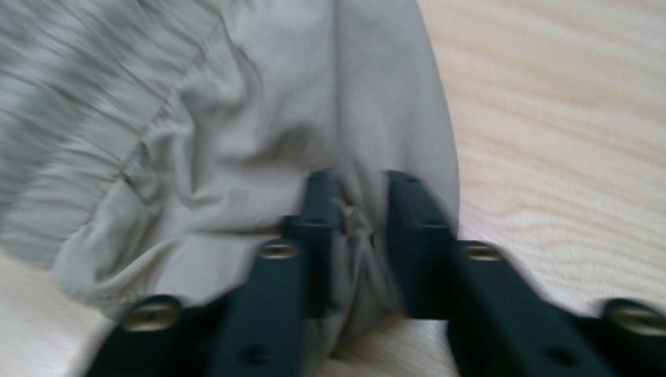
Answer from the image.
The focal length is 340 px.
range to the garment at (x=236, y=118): 15.3 cm
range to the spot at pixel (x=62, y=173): 13.4 cm
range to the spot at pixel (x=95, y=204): 12.8 cm
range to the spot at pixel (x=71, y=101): 15.7 cm
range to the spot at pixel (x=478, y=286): 6.2 cm
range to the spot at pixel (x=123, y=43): 17.3 cm
